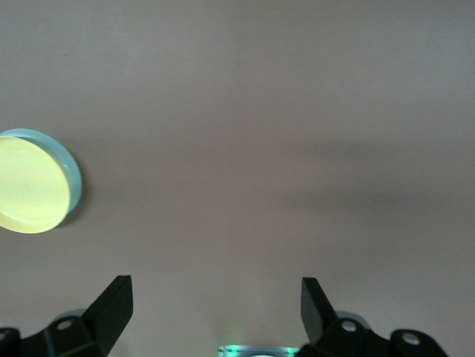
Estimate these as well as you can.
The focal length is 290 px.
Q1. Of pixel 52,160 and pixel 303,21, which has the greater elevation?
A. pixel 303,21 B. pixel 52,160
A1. B

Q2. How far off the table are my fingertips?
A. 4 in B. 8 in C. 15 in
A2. C

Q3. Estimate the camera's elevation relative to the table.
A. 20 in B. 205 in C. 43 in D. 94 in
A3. A

